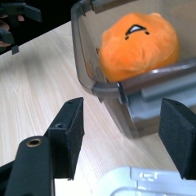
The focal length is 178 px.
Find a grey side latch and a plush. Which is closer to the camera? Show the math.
Grey side latch: at (176, 95), depth: about 15.8 cm
Plush: at (140, 45), depth: about 22.0 cm
Depths: 15.8 < 22.0
Closer: grey side latch
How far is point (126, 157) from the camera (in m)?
0.242
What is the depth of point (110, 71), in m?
0.247
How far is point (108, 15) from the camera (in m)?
0.325
